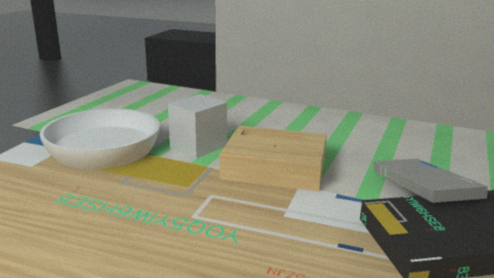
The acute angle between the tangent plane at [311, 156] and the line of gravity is 90 deg.
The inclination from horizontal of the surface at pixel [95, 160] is 67 deg.
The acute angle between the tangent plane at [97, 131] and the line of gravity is 89 deg.
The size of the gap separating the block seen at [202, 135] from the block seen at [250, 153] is 1.3cm.
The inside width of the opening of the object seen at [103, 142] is 10.6cm.
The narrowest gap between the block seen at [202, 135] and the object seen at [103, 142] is 0.9cm.
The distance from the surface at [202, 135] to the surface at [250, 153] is 6.5cm.
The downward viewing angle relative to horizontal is 22 deg.
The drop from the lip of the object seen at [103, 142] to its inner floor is 1.8cm.
